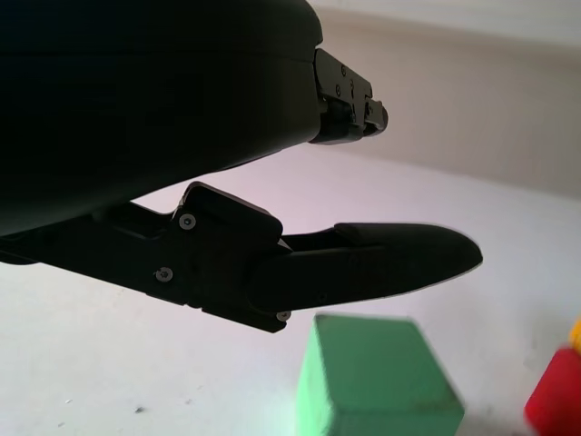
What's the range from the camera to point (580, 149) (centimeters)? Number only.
51.2
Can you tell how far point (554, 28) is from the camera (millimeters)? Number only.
476
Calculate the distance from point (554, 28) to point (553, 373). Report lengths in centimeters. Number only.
51.2
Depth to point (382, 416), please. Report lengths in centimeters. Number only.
11.7
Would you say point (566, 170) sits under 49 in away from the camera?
yes
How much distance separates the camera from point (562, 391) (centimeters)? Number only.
15.4
